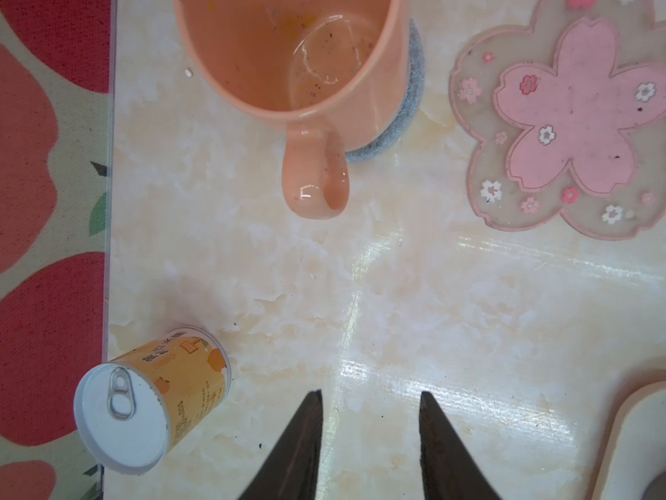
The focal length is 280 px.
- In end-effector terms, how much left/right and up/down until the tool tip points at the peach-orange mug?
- left: 4.2 centimeters, up: 10.5 centimeters
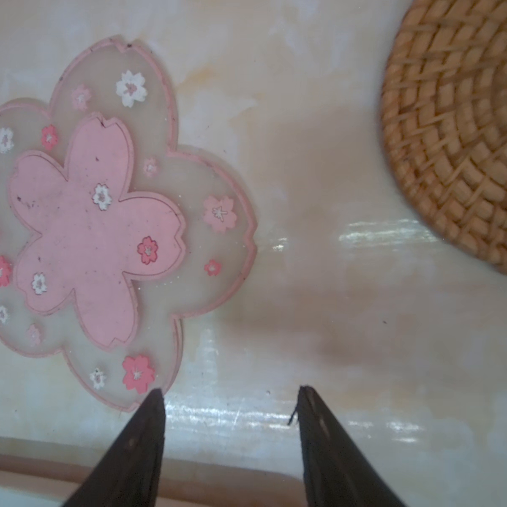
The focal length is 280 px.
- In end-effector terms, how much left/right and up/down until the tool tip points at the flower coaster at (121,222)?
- left: 5.0 centimeters, up: 3.9 centimeters
